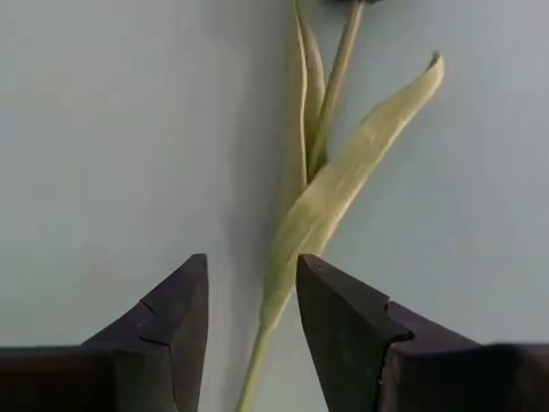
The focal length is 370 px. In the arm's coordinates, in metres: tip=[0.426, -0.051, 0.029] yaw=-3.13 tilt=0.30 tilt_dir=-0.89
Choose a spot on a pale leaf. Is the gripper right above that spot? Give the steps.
Pale leaf: at (327, 200)
Spot straight below the gripper: (268, 248)
Gap right in the image: about 0.020 m
Gap up in the image: about 0.018 m
Image right, in the arm's axes = (cos(yaw), sin(yaw)) = (cos(-3.13), sin(-3.13)) = (-1.000, -0.012)
Image up, in the arm's axes = (-sin(yaw), cos(yaw)) = (0.012, -1.000)
Move = gap right * image right + gap up * image up = 0.020 * (-1.000, -0.012) + 0.018 * (0.012, -1.000) = (-0.020, -0.018) m
Target = tip + move = (0.426, -0.051) + (-0.020, -0.018) = (0.406, -0.069) m
Distance to move = sqrt((-0.020)^2 + (-0.018)^2) = 0.027 m
Lined up (within 0.02 m)? 0.027 >= 0.02, so no
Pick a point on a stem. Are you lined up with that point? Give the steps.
Stem: at (255, 357)
Spot straight below the gripper: (268, 248)
Gap right in the image: about -0.005 m
Gap up in the image: about -0.046 m
Image right, in the arm's axes = (cos(yaw), sin(yaw)) = (cos(-3.13), sin(-3.13)) = (-1.000, -0.012)
Image up, in the arm's axes = (-sin(yaw), cos(yaw)) = (0.012, -1.000)
Move = gap right * image right + gap up * image up = -0.005 * (-1.000, -0.012) + (-0.046) * (0.012, -1.000) = (0.004, 0.046) m
Target = tip + move = (0.426, -0.051) + (0.004, 0.046) = (0.430, -0.005) m
Distance to move = sqrt(0.004^2 + 0.046^2) = 0.046 m
Lined up (within 0.02 m)? 0.046 >= 0.02, so no
